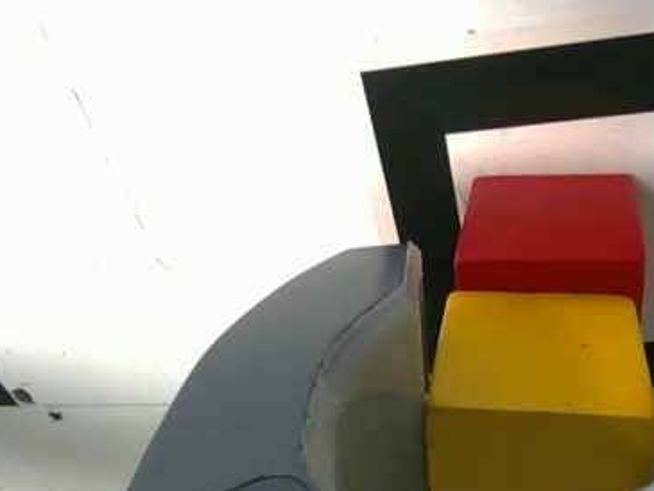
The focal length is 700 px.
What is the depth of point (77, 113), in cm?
18.9
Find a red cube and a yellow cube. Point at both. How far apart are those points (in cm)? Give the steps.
Red cube: at (538, 233), depth ≈ 15.6 cm
Yellow cube: at (538, 418), depth ≈ 12.0 cm
Offset in the image plane ≈ 3.6 cm
Depth offset = 15.6 - 12.0 = 3.6 cm
Distance = sqrt(offset in the image plane^2 + depth offset^2) = sqrt(3.6^2 + 3.6^2) = 5.1 cm
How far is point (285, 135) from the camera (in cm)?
18.3
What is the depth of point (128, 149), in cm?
19.3
